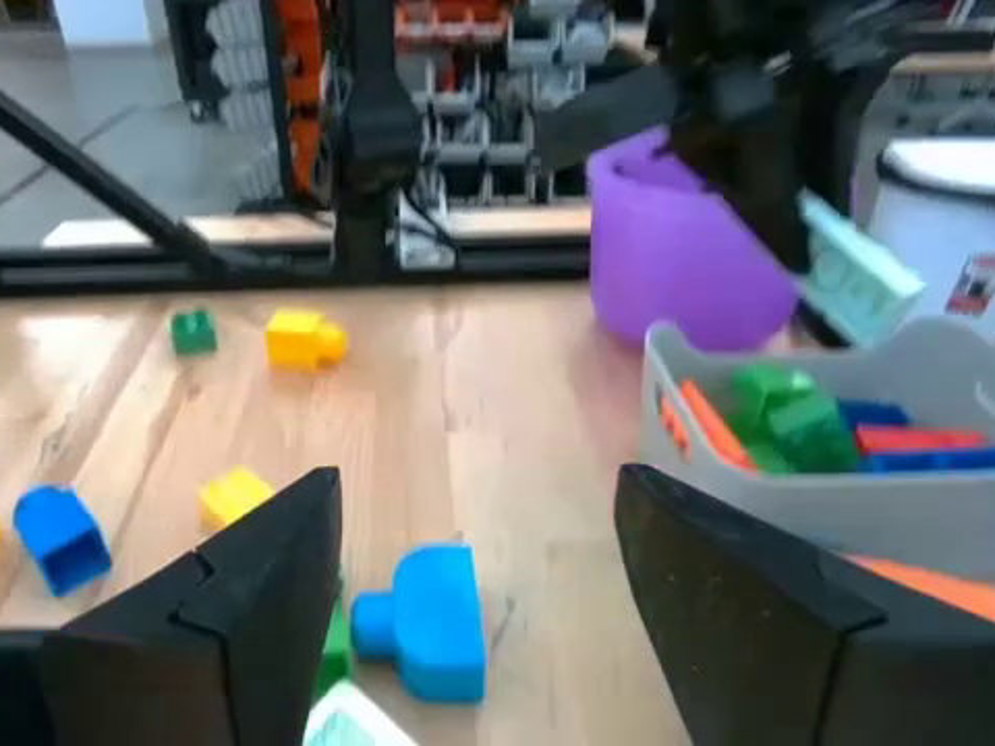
Prompt: If a wiper moved rightward across the whole photo, which would it pass later, the blue toy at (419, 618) or the yellow brick at (239, 490)? Return JSON.
Response: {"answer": "the blue toy"}

Prompt: If the arm picks up objects in order from the left of the image to the right, which does it grab first, the yellow brick at (239, 490) or the blue toy? Return JSON.
Response: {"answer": "the yellow brick"}

